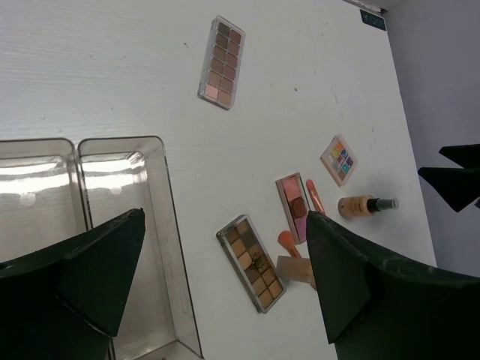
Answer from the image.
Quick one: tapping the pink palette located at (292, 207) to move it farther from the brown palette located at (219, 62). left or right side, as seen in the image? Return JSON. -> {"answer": "left"}
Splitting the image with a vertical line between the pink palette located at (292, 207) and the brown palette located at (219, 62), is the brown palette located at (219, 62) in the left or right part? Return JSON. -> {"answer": "left"}
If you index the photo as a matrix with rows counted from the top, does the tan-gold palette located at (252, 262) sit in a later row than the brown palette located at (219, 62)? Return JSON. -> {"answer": "yes"}
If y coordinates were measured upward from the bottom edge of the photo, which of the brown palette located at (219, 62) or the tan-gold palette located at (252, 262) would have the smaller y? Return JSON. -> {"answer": "the tan-gold palette"}
